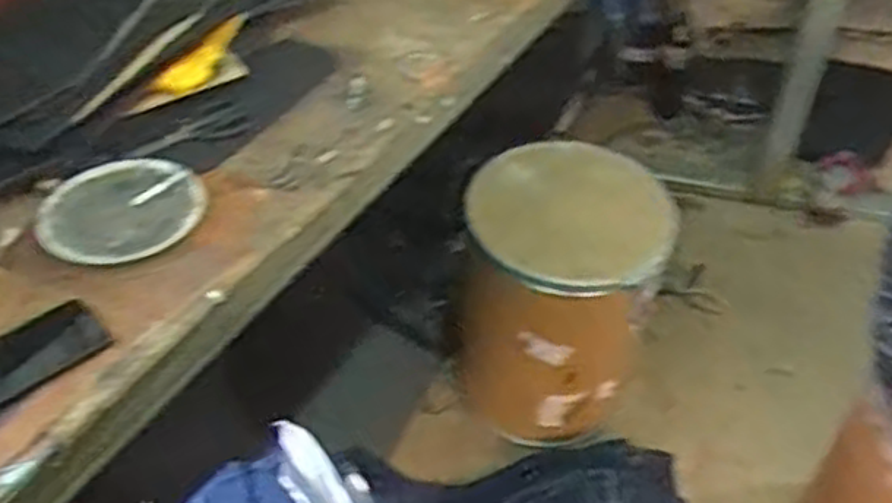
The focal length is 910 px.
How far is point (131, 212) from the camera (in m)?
1.006
